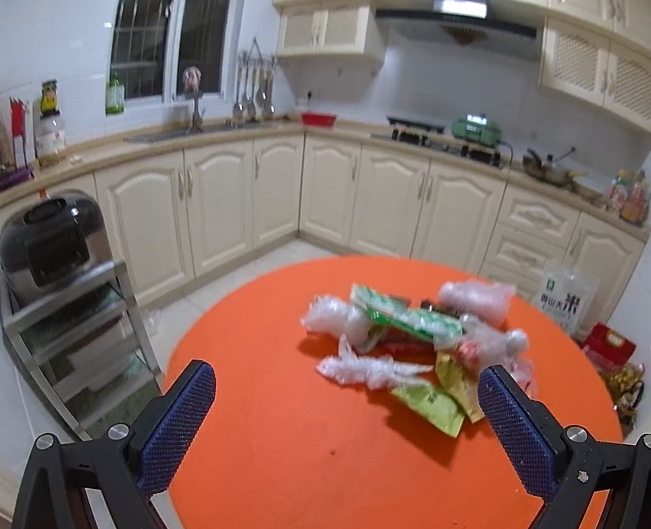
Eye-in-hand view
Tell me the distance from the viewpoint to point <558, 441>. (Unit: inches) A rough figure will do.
Roughly 2 in.
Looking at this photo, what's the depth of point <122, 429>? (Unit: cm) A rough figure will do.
Roughly 6 cm.
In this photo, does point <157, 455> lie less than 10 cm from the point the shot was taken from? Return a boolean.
True
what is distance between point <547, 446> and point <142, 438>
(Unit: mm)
Roughly 101 mm.
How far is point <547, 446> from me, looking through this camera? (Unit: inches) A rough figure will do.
Roughly 2 in.
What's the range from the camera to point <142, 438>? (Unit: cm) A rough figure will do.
Roughly 6 cm.
